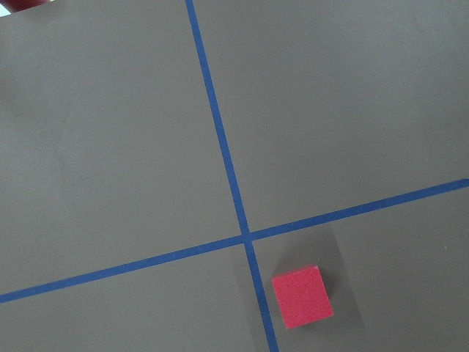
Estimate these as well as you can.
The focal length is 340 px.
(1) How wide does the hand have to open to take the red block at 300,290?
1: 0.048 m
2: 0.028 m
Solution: 1: 0.048 m
